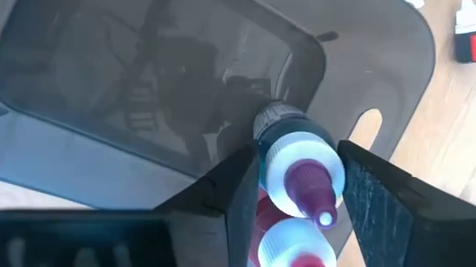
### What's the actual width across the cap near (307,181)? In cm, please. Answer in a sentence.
The true width of the cap near (307,181) is 1.3 cm.

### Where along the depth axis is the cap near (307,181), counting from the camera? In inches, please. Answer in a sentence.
The range from the camera to the cap near (307,181) is 3.6 in.

